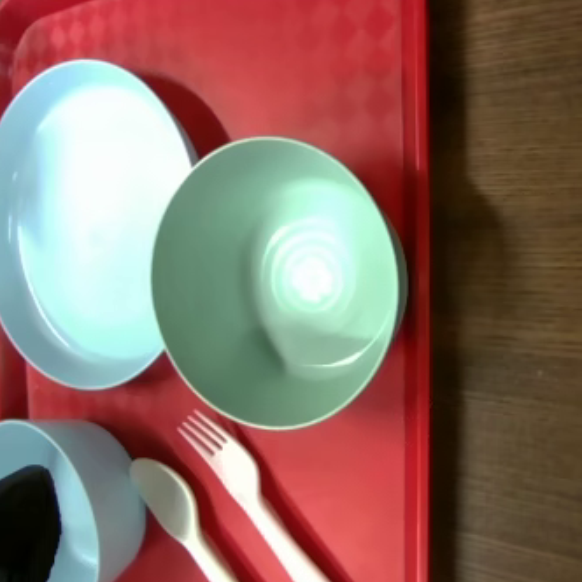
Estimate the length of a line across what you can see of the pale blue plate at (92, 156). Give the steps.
Real size ≈ 18.4 cm
Edges: (53, 378), (105, 64)
Size in the image = sqrt((105 - 53)^2 + (378 - 64)^2) = 318 px
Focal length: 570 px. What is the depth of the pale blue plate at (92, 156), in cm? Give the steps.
Depth = focal length * real size / size in the image = 570 * 18.4 / 318 = 33.0 cm
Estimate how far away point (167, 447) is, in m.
0.325
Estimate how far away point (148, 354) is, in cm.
31.1
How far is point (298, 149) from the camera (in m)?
0.224
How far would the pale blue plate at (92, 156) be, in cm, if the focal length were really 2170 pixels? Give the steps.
Depth = focal length * real size / size in the image = 2170 * 18.4 / 318 = 125.6 cm
